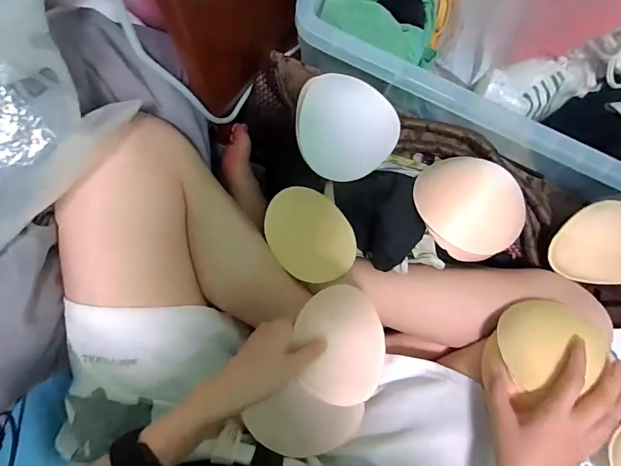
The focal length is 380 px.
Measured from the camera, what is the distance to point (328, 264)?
480 millimetres

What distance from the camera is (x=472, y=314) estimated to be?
1.601 feet

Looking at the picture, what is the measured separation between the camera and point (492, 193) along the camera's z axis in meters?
0.479

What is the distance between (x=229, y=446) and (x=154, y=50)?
0.456 meters

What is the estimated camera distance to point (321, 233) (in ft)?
1.571

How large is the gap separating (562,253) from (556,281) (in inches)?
1.55

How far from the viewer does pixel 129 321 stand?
0.382 meters

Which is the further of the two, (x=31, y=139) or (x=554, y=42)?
(x=554, y=42)

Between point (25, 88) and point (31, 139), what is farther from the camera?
point (25, 88)

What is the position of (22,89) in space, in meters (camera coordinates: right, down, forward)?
(-0.250, -0.124, 0.333)

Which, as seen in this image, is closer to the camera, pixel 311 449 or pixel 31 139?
pixel 31 139

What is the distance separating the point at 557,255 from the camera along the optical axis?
0.486 meters

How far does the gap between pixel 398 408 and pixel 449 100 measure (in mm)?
373

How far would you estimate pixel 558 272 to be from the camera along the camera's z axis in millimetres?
503

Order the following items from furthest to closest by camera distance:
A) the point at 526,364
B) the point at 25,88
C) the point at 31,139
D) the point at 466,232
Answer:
the point at 466,232, the point at 526,364, the point at 25,88, the point at 31,139

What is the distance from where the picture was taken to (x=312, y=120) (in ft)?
1.488

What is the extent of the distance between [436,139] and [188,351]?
0.423 metres

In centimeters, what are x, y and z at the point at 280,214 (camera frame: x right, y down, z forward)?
(-3.8, -2.3, 47.5)

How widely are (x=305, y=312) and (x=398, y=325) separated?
16.7cm

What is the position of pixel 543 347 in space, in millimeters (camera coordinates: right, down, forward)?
(250, 124, 414)

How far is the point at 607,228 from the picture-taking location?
1.516ft

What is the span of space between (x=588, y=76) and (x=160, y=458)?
2.479 feet

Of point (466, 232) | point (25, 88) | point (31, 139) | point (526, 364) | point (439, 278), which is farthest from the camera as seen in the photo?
point (439, 278)
